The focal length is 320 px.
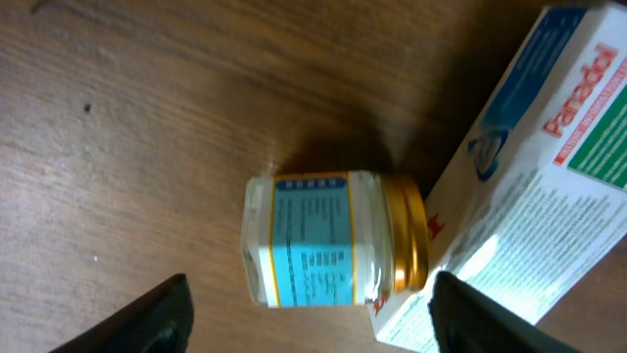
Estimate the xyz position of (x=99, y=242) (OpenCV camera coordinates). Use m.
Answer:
(-0.090, 0.027, 0.131)

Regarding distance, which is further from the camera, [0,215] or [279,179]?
[0,215]

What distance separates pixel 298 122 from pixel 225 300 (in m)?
0.090

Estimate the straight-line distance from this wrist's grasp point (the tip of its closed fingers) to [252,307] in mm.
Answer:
64

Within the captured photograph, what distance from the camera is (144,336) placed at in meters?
0.069

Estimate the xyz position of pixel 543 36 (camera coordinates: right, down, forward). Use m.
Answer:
(0.063, -0.039, 0.087)

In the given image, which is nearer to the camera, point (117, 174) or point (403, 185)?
point (403, 185)

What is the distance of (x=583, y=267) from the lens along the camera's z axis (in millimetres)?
100

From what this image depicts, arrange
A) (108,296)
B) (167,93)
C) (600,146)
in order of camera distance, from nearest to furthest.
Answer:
(600,146) < (167,93) < (108,296)

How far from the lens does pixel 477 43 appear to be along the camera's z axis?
3.92 inches

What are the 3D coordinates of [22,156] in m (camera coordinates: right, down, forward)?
(-0.107, -0.008, 0.115)

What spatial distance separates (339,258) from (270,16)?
0.074m

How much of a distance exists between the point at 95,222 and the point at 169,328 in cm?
7.1

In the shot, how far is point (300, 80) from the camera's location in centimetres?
10.4

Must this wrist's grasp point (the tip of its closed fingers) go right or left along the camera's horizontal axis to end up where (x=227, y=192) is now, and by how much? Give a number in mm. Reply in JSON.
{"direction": "left", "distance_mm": 32}

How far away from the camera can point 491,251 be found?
9.7 cm

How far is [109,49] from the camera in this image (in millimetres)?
100

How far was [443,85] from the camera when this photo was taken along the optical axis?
105 mm

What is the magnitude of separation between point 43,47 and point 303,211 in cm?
9.8

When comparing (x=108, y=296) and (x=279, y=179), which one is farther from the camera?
(x=108, y=296)

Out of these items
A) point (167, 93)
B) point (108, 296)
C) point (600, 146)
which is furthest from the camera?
point (108, 296)

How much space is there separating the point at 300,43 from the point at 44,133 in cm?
9.6

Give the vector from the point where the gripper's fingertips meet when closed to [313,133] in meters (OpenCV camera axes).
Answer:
(0.000, -0.049, 0.016)

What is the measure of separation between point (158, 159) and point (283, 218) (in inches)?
2.38

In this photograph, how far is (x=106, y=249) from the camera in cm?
13.2

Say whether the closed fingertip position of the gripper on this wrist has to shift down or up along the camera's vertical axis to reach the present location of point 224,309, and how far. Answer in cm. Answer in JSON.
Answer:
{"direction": "down", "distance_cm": 2.7}

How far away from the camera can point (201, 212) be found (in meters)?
0.125
